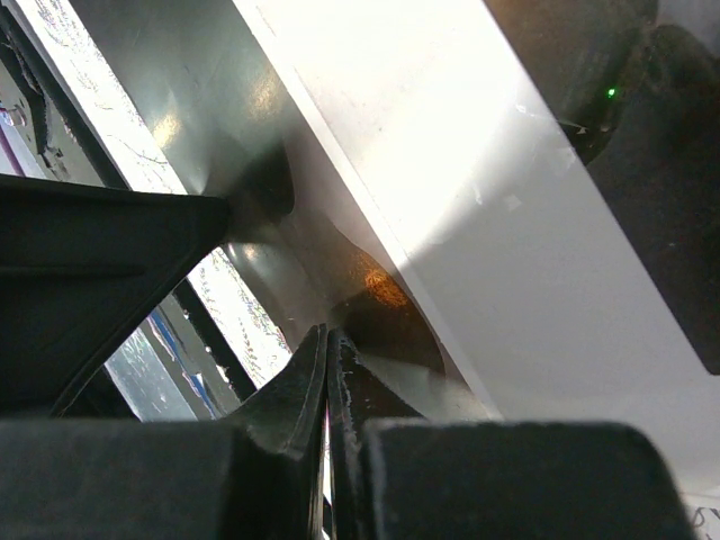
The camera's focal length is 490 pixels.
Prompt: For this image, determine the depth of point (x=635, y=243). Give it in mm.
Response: About 75 mm

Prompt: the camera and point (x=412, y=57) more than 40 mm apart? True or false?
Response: True

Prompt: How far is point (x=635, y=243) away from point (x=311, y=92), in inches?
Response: About 2.8 in

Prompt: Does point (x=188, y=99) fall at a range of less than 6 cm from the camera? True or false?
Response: False

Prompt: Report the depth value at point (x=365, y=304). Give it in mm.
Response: About 135 mm

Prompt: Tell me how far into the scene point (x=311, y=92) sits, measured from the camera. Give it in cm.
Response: About 10.9 cm

